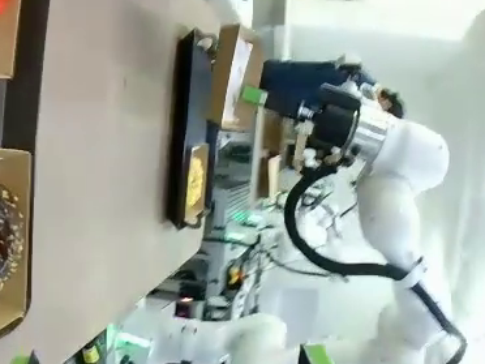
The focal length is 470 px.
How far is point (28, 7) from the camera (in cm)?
37.6
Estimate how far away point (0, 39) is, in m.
0.329
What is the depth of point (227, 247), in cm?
257.1
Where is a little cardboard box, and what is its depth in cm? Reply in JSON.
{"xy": [226, 95], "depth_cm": 64.9}
